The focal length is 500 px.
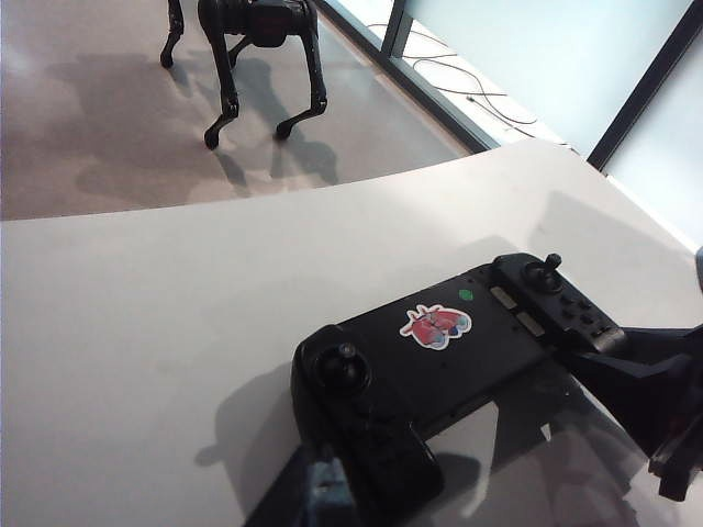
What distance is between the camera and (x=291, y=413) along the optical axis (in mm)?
277

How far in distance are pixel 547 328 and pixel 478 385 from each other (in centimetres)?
7.7

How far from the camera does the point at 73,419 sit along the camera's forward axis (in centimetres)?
24.4

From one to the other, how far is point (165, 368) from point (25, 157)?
1.26 m

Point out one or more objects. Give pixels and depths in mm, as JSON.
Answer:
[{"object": "robot dog", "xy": [258, 33], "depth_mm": 1268}]

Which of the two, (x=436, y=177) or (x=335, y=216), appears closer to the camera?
(x=335, y=216)

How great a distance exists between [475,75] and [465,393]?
191.5 cm

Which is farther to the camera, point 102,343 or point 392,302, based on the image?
point 392,302

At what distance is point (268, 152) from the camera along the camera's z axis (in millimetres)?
1529

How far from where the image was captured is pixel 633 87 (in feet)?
4.45

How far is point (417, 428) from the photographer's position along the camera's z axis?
0.26m

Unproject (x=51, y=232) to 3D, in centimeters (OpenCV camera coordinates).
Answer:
(-19.6, -2.1, 31.7)

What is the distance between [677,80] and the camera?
1.26 metres

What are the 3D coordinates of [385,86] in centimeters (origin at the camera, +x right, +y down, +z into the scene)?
(9.8, -72.2, 201.4)

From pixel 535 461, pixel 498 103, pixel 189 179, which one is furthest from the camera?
pixel 498 103

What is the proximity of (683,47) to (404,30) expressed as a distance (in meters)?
1.06

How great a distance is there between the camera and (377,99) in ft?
6.32

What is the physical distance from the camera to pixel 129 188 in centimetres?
127.1
